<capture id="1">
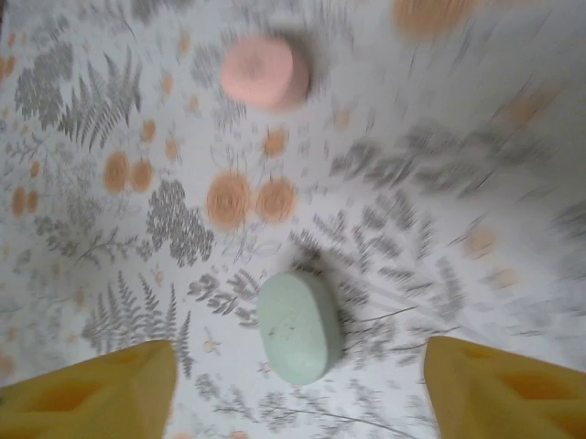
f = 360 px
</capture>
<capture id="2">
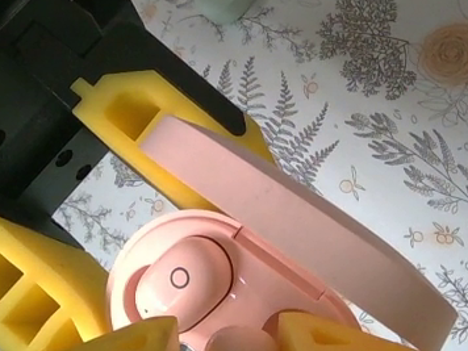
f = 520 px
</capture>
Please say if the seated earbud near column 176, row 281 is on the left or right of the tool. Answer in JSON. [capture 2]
{"estimate": "left"}
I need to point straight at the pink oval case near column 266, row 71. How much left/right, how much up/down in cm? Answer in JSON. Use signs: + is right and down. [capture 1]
{"right_cm": -2, "down_cm": -6}
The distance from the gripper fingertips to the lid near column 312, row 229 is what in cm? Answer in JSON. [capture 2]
{"estimate_cm": 3}
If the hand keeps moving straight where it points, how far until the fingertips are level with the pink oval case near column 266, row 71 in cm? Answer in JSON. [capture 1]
{"estimate_cm": 16}
